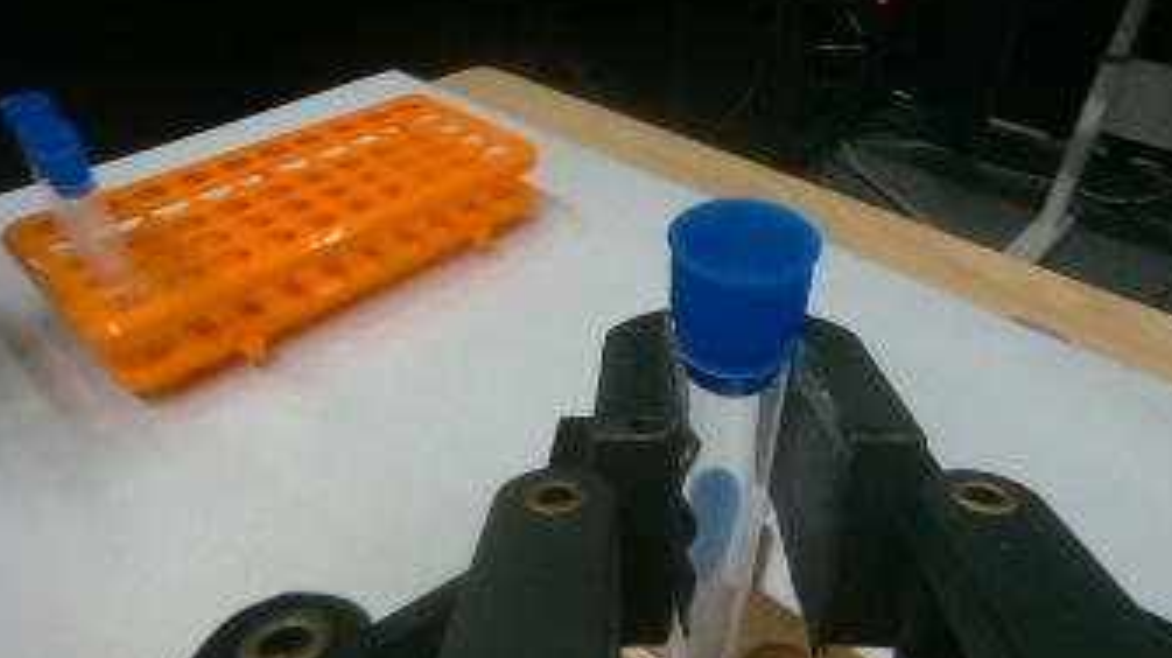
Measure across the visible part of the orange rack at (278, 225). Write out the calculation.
Real size ≈ 23.5 cm
Edge pixels: (61, 313), (535, 161)
Apparent size = √((535 − 61)² + (313 − 161)²) = 498 px
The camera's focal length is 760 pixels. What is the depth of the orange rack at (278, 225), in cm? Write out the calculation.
Depth = focal length × real size / apparent size = 760 × 23.5 / 498 = 35.9 cm
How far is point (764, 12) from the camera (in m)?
1.48
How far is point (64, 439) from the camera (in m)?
0.32
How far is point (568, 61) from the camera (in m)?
1.68
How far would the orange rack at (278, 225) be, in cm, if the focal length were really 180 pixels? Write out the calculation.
Depth = focal length × real size / apparent size = 180 × 23.5 / 498 = 8.5 cm
